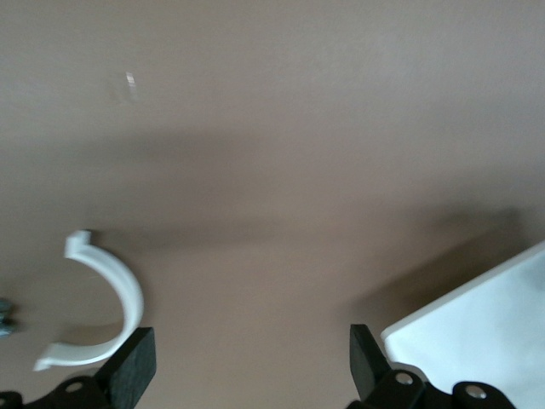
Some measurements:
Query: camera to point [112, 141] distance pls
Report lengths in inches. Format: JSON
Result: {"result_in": 13.9}
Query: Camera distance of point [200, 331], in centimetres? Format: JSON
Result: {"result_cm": 43.4}
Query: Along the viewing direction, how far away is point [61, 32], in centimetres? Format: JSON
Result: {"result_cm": 31.7}
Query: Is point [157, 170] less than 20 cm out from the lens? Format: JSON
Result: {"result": false}
